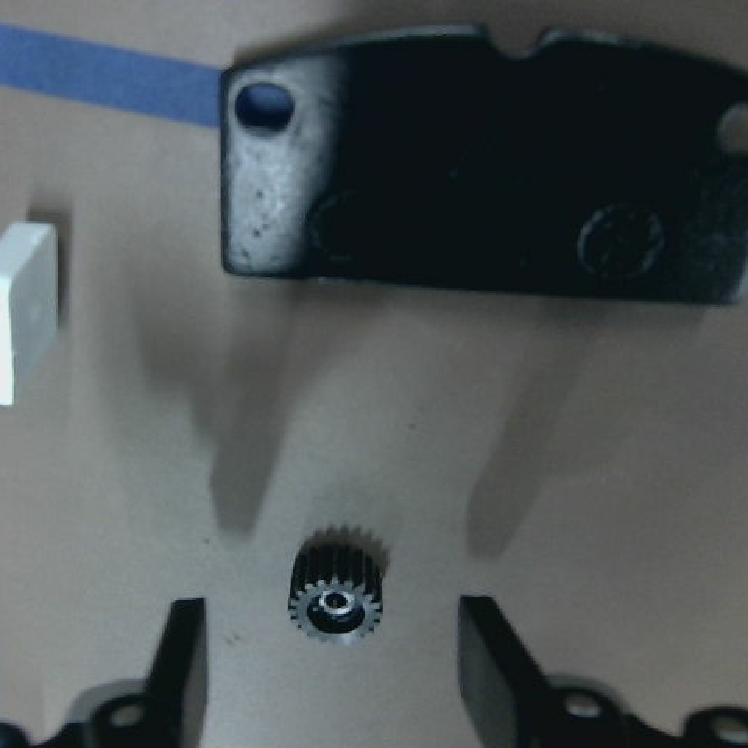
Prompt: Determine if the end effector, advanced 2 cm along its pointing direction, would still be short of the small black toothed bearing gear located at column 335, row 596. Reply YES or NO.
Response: NO

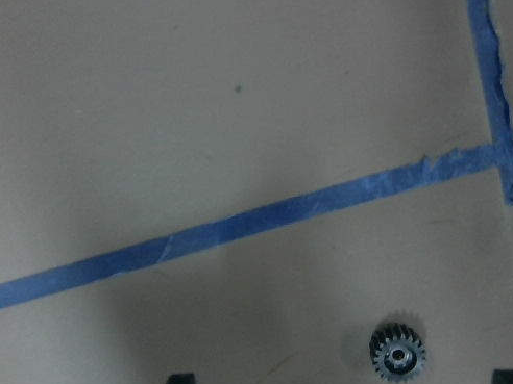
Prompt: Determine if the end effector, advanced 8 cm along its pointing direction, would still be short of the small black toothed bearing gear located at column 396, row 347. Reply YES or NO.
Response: NO

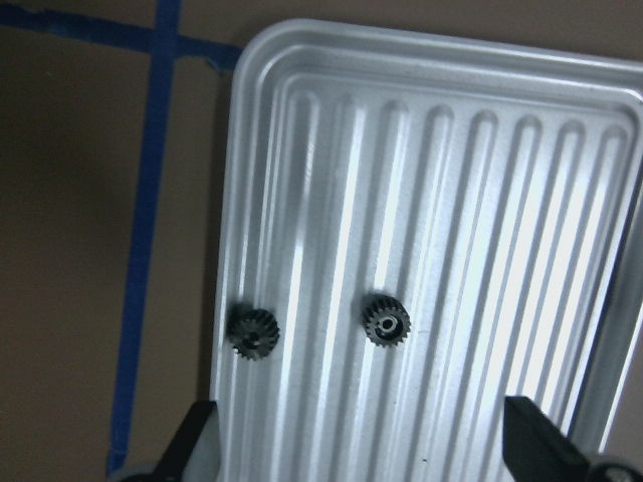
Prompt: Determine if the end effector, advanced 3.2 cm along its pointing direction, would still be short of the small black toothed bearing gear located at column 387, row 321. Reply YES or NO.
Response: YES

